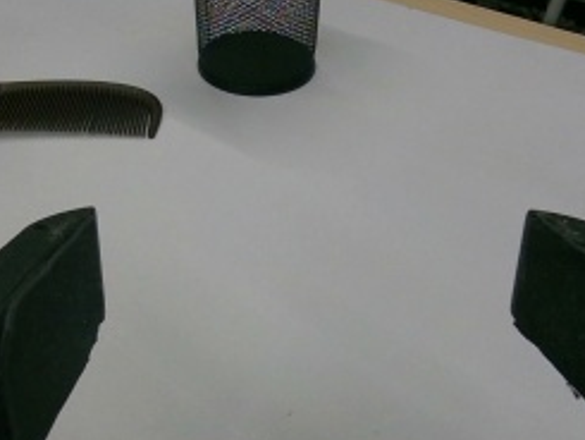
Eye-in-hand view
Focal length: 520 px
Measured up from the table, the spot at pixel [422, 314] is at 0.0 in.
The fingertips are 4.0 in off the table.
